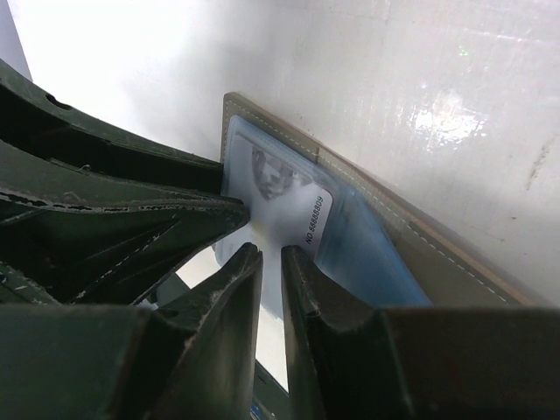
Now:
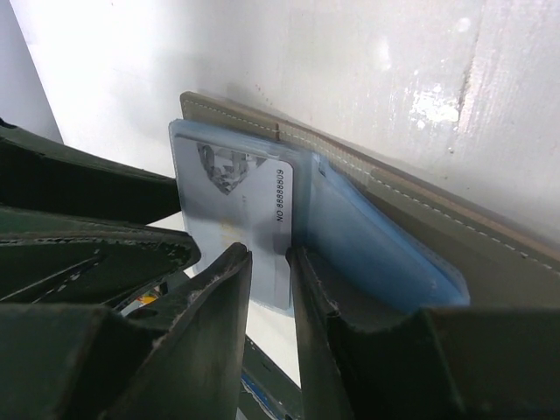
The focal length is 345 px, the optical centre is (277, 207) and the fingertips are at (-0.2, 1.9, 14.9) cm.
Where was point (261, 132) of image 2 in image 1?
[302, 152]
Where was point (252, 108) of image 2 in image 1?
[294, 127]
